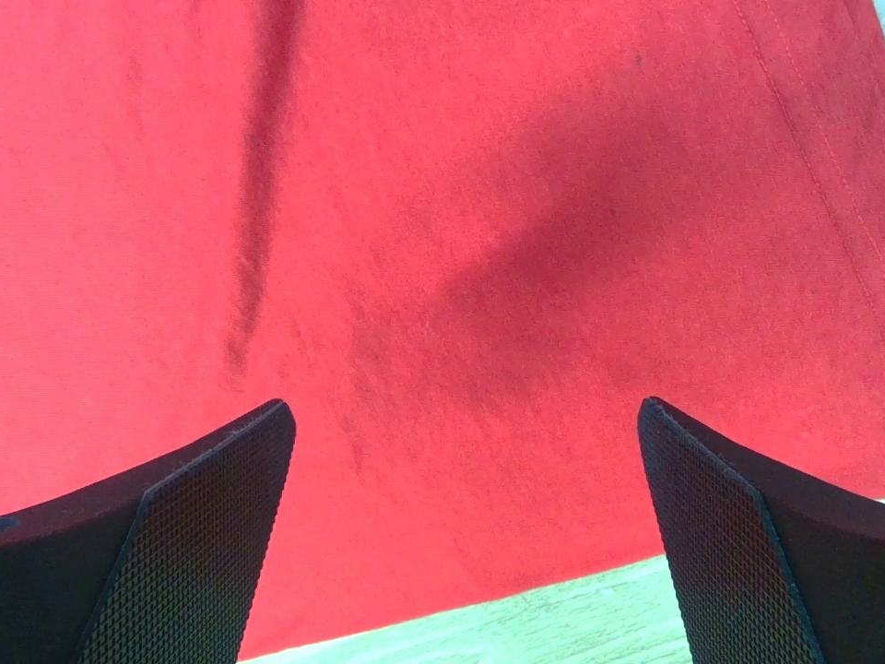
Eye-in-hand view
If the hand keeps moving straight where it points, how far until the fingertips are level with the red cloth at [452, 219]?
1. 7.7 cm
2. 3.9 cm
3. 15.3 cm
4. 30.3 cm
1
